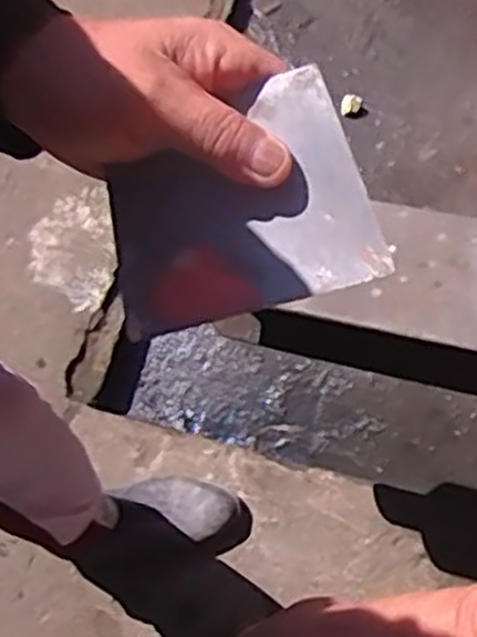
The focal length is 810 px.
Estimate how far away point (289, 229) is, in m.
0.34
